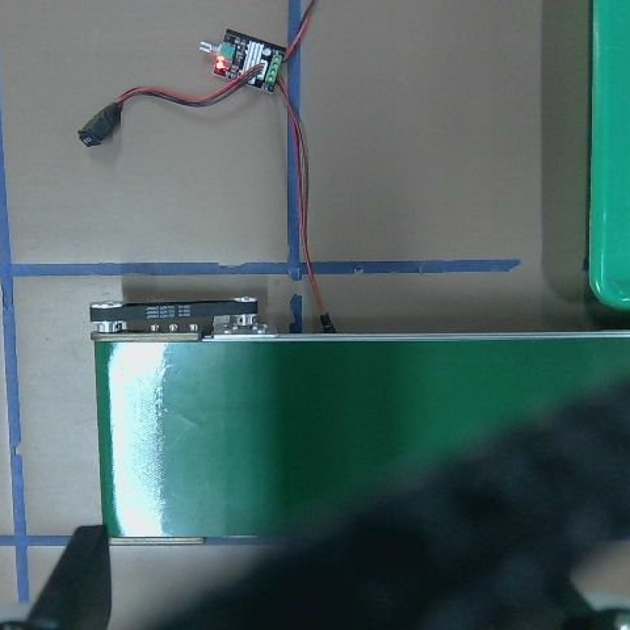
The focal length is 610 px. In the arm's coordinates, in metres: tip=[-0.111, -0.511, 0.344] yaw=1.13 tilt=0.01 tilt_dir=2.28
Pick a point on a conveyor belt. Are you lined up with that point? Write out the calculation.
Conveyor belt: pixel (252, 435)
Where the gripper would land: (260, 357)
Offset right in the image ~ -0.007 m
Offset up in the image ~ -0.058 m
Image right, in the arm's axes = (cos(yaw), sin(yaw)) = (cos(1.13), sin(1.13)) = (0.427, 0.904)
Image up, in the arm's axes = (-sin(yaw), cos(yaw)) = (-0.904, 0.427)
Move = offset right * image right + offset up * image up = -0.007 * (0.427, 0.904) + (-0.058) * (-0.904, 0.427) = (0.049, -0.031) m
Goal = tip + move = (-0.111, -0.511) + (0.049, -0.031) = (-0.062, -0.542) m
Distance to move = sqrt(0.049**2 + (-0.031)**2) = 0.058 m
Lined up (within 0.02 m)? 0.058 >= 0.02, so no
